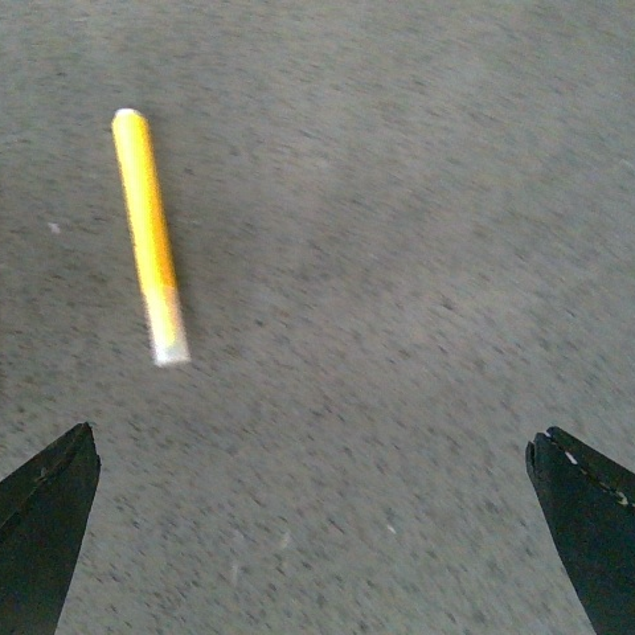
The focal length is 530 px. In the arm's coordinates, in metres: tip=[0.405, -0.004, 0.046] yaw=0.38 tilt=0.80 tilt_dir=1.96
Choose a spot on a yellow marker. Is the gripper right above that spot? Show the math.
Yellow marker: pixel (135, 155)
Spot straight below the gripper: (281, 461)
Gap right in the picture: about -0.073 m
Gap up in the picture: about 0.146 m
Picture right, in the arm's axes = (cos(yaw), sin(yaw)) = (cos(0.38), sin(0.38)) = (0.929, 0.371)
Picture up, in the arm's axes = (-sin(yaw), cos(yaw)) = (-0.371, 0.929)
Move = gap right * picture right + gap up * picture up = -0.073 * (0.929, 0.371) + 0.146 * (-0.371, 0.929) = (-0.122, 0.109) m
New position = tip + move = (0.405, -0.004) + (-0.122, 0.109) = (0.283, 0.105) m
Length of the move = sqrt((-0.122)^2 + 0.109^2) = 0.164 m
Lined up (within 0.02 m)? 0.164 >= 0.02, so no
